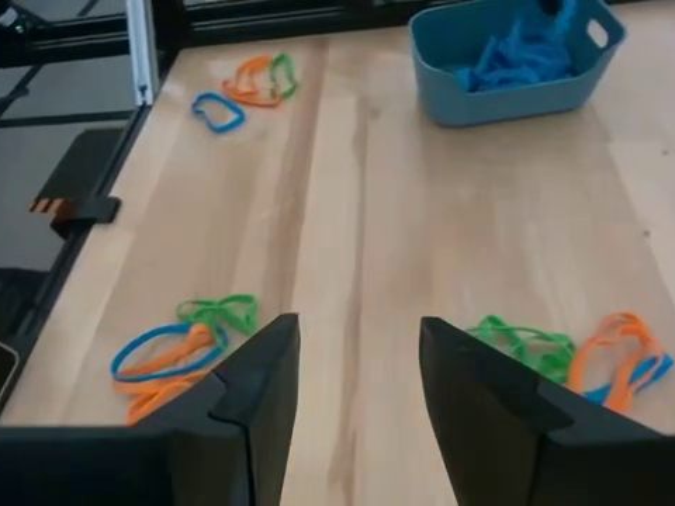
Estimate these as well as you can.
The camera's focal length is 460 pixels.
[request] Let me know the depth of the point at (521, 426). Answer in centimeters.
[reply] 6.4
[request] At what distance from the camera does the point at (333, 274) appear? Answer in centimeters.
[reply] 31.7
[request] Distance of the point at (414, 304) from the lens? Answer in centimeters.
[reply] 29.6
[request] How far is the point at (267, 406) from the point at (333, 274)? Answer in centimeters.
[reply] 25.0
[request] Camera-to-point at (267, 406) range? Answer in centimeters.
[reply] 6.8
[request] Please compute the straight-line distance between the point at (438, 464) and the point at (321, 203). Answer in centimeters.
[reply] 20.3
